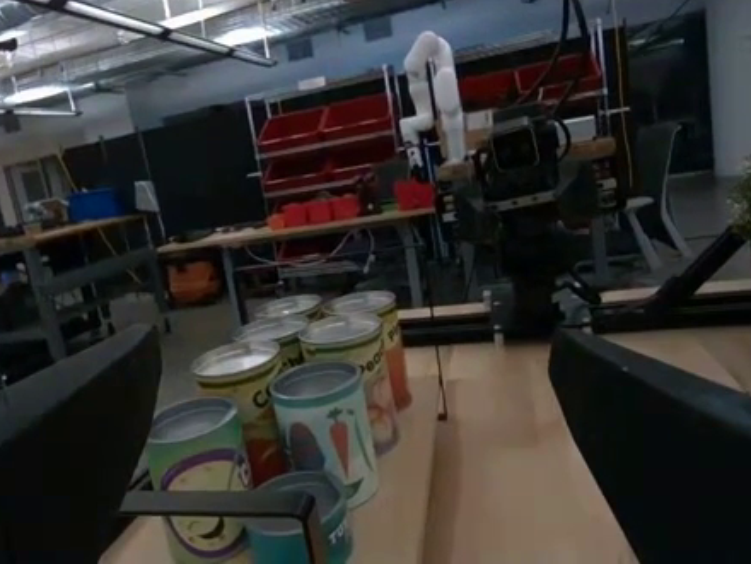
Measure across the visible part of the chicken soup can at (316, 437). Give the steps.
True size ~ 5.8 cm
Opposite edges: (285, 443), (369, 428)
Size in pixels = sqrt((369 - 285)**2 + (443 - 428)**2) = 85 px
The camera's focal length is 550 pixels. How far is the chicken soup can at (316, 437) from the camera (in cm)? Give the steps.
Depth = focal length * true size / size in pixels = 550 * 5.8 / 85 = 37.5 cm
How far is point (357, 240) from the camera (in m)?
3.96
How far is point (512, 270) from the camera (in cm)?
73.9
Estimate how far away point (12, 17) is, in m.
4.01
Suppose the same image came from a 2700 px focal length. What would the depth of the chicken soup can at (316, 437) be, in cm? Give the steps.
Depth = focal length * true size / size in pixels = 2700 * 5.8 / 85 = 184.2 cm
